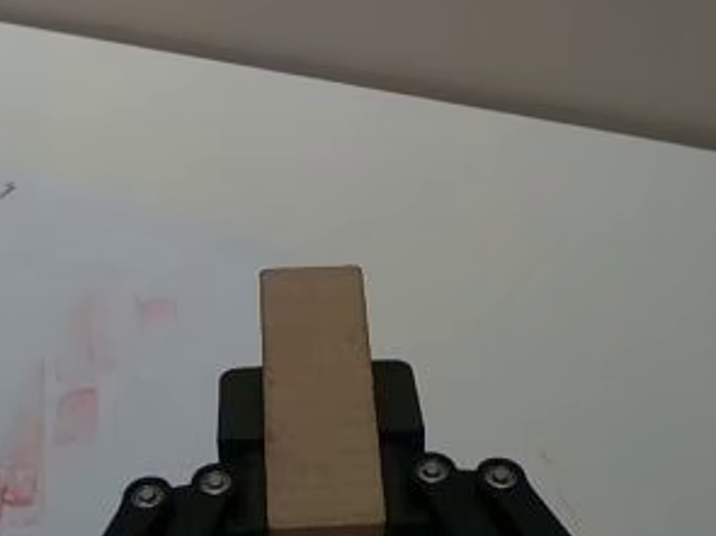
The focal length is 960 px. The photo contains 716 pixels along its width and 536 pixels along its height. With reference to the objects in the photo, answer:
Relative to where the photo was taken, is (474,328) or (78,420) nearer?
(78,420)

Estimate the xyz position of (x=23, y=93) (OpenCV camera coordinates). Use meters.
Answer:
(-0.150, -0.078, 0.414)

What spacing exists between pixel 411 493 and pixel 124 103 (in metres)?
0.303

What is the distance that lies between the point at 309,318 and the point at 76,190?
0.781 ft

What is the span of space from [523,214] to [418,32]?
9.4 centimetres

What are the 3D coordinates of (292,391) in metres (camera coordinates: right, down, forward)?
(-0.011, 0.019, 0.155)

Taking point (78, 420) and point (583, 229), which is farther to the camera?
point (583, 229)

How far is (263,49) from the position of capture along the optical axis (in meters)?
0.434

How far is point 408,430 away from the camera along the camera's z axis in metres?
0.156

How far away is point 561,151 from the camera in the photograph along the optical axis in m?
0.397

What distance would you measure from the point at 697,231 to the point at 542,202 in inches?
2.27

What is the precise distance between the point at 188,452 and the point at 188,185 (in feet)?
0.404

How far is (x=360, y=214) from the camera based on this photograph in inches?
14.53

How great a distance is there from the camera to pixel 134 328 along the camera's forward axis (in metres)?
0.326

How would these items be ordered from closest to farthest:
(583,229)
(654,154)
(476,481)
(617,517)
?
(476,481), (617,517), (583,229), (654,154)

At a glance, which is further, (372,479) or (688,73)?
(688,73)

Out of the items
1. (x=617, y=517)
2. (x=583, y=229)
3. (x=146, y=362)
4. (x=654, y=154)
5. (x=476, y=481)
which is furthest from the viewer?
(x=654, y=154)

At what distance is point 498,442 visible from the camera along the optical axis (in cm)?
30.0

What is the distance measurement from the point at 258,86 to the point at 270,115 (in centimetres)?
2.2

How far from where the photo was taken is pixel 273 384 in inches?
6.14

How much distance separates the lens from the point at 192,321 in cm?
32.9

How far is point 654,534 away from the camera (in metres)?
0.281

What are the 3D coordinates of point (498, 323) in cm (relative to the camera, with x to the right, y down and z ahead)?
(4.7, 1.8, 33.5)
